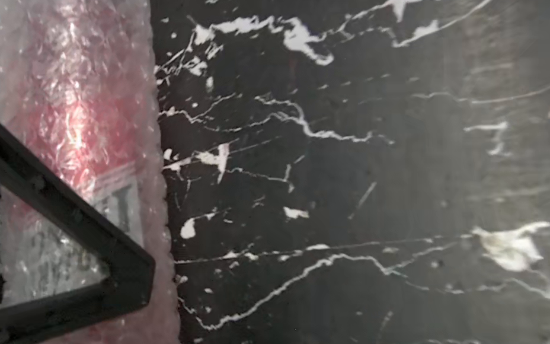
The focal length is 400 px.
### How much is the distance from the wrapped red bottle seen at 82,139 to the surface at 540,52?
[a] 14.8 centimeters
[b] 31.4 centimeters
a

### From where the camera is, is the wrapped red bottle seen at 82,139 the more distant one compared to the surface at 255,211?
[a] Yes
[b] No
b

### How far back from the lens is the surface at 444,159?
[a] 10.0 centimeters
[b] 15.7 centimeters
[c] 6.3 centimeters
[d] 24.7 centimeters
b

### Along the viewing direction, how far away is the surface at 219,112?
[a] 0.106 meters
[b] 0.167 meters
b

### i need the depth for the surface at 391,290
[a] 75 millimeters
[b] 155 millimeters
b

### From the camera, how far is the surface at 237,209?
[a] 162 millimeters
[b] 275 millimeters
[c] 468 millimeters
a

